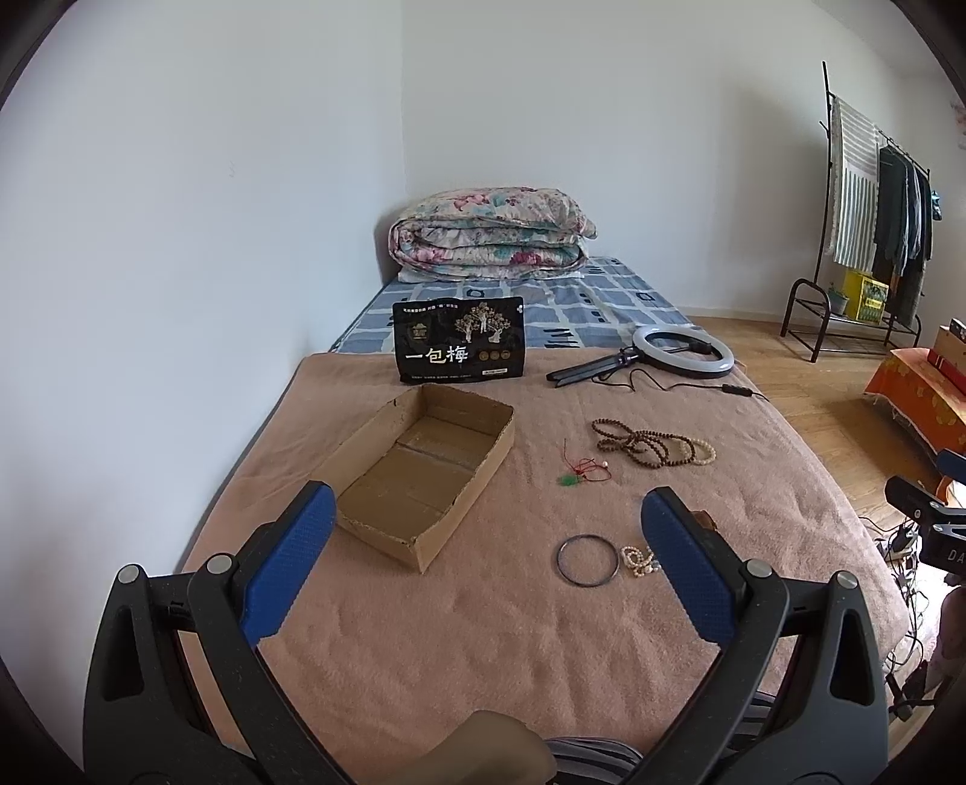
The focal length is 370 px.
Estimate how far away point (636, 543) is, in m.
0.373
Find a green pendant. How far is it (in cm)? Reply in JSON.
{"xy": [580, 471], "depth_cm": 48.0}
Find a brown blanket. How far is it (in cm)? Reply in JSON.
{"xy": [483, 634], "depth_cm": 29.5}
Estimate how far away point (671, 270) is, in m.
1.719
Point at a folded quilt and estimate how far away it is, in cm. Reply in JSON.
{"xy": [489, 233], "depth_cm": 123.1}
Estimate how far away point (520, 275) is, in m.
1.307
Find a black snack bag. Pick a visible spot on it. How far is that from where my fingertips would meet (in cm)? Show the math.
Where the fingertips would meet: at (483, 478), depth ≈ 13.1 cm
Black snack bag: at (459, 348), depth ≈ 66.2 cm
Forward = object depth − fingertip depth = 66.2 − 13.1 = 53.1 cm
Right of the fingertips ≈ -4.4 cm
Down from the fingertips ≈ -9.4 cm
Distance = √(forward² + right² + down²) = √(53.1² + (-4.4)² + (-9.4)²) = 54.1 cm
